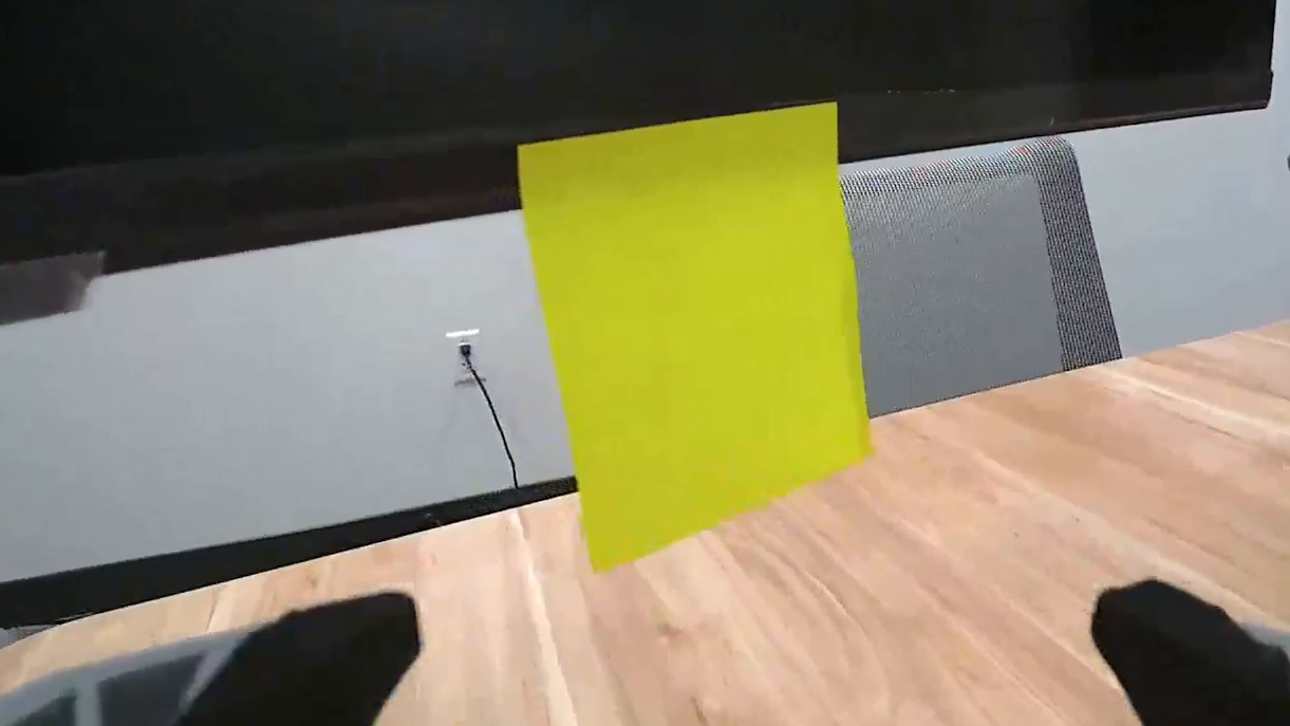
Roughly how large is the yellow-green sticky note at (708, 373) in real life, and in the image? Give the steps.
Actual size ≈ 7.6 cm
Opposite edges: (673, 123), (729, 516)
Apparent size = √((729 - 673)² + (516 - 123)²) = 397 px
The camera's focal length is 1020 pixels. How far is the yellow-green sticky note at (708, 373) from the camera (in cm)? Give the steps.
Depth = focal length · actual size / apparent size = 1020 · 7.6 / 397 = 19.5 cm
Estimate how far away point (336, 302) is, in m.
2.253
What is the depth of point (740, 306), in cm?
20.0
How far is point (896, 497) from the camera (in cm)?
58.9
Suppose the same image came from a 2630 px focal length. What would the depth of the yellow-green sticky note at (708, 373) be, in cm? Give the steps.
Depth = focal length · actual size / apparent size = 2630 · 7.6 / 397 = 50.3 cm
